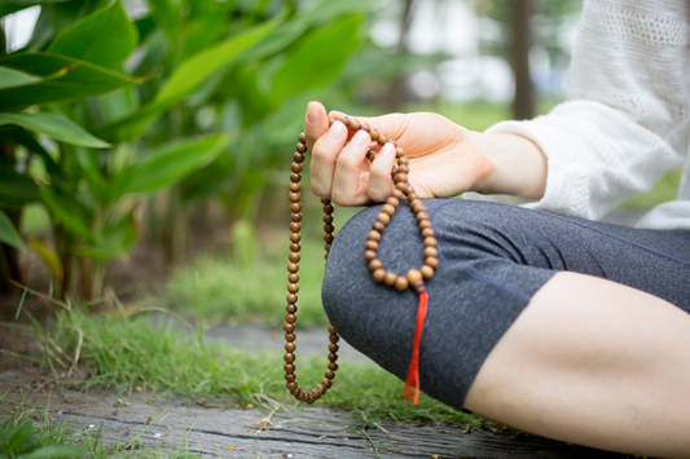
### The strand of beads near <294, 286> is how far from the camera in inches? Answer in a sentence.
The z-distance from the camera to the strand of beads near <294, 286> is 20.3 inches.

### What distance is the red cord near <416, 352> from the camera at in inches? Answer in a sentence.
From the look of it, the red cord near <416, 352> is 17.0 inches from the camera.

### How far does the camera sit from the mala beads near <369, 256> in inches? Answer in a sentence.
In this image, the depth of the mala beads near <369, 256> is roughly 17.7 inches.

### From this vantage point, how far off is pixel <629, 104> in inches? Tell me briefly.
The z-distance from the camera to pixel <629, 104> is 23.6 inches.

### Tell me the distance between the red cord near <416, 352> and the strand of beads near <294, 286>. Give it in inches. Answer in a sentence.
A string stretched from the red cord near <416, 352> to the strand of beads near <294, 286> would measure 4.7 inches.

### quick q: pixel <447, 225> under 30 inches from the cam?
Yes.

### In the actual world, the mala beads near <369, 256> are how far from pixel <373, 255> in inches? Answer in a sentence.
The estimated distance from pixel <373, 255> to the mala beads near <369, 256> is 0.1 inches.

